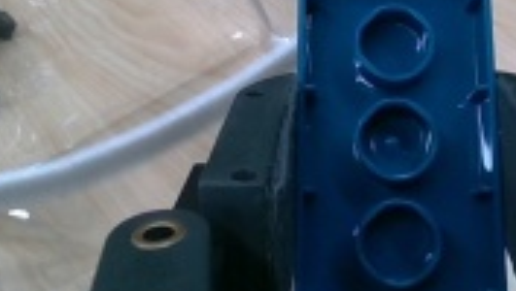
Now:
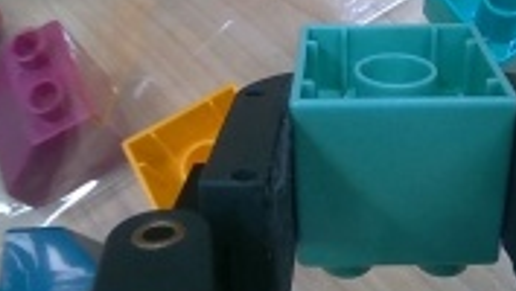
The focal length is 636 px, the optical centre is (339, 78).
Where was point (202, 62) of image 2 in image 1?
hidden
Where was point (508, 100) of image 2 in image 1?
on the gripper
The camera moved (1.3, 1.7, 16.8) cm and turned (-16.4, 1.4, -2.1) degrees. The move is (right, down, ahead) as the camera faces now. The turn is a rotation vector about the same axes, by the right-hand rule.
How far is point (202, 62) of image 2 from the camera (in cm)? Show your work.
Same point in image 1: hidden, so can't triangulate
Estimated depth ≈ 18.9 cm
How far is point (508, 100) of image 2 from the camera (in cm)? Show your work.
Same point in image 1: it moves with the camera, so can't triangulate
Estimated depth ≈ 8.9 cm
